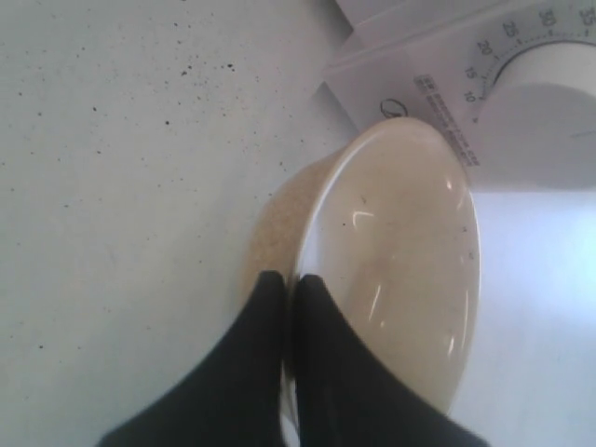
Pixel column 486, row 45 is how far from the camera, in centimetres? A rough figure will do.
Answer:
14
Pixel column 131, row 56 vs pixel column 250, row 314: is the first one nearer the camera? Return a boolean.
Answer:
false
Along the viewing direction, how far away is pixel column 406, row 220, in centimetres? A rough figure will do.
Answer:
19
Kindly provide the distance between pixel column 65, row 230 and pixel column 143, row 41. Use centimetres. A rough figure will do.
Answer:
8
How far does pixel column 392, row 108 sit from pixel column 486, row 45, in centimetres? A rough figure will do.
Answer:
5
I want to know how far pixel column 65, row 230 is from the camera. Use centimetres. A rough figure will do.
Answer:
16
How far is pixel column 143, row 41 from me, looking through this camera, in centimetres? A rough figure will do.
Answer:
18
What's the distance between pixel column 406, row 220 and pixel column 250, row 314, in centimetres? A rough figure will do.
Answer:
11
